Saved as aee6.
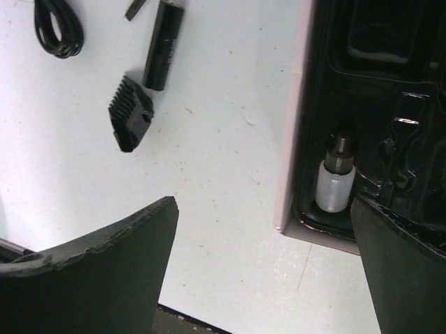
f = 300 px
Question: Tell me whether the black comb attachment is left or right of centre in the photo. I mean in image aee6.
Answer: Left

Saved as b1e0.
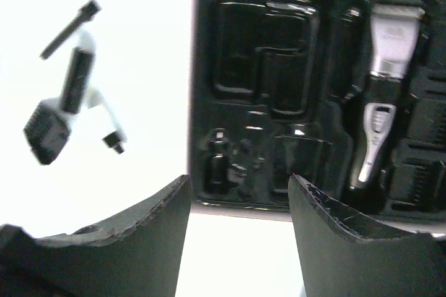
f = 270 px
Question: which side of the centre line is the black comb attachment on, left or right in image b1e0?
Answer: Right

